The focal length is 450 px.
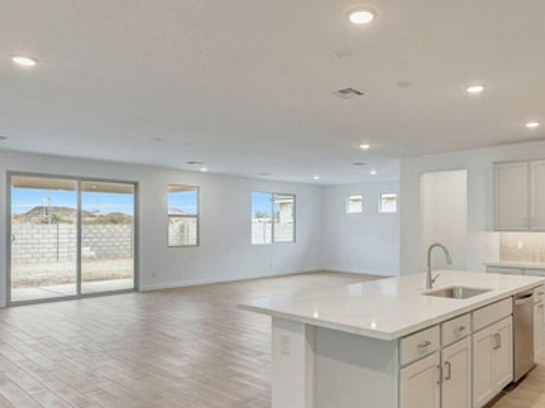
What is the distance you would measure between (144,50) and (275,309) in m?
2.00

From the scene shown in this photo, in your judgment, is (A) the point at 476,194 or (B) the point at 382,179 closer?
(A) the point at 476,194

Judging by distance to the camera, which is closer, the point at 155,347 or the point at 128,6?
the point at 128,6

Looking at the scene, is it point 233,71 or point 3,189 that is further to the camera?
point 3,189

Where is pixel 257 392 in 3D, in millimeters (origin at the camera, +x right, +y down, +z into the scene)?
(-113, 1579, 3709)

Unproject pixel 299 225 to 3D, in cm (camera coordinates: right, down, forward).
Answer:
(81, 63, 1262)

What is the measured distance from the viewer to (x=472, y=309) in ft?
9.17

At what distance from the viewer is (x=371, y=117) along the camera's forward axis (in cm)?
494

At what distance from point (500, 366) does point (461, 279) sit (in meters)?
0.88

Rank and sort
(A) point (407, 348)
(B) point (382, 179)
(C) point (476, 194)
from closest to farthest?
(A) point (407, 348)
(C) point (476, 194)
(B) point (382, 179)

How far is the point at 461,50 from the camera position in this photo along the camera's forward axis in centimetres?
300

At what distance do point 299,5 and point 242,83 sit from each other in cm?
145

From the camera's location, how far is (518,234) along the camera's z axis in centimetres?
604

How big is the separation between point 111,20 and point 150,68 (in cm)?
80

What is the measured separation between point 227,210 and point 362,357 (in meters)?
8.96

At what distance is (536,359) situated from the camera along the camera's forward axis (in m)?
4.06

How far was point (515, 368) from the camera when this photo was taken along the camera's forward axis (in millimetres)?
3468

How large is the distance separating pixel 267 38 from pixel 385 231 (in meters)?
9.28

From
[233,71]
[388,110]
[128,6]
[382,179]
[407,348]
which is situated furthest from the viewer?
[382,179]

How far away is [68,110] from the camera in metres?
5.11

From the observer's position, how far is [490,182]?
633 centimetres

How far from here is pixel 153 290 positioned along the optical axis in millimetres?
9714

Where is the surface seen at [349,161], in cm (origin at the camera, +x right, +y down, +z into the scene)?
(144, -77, 824)
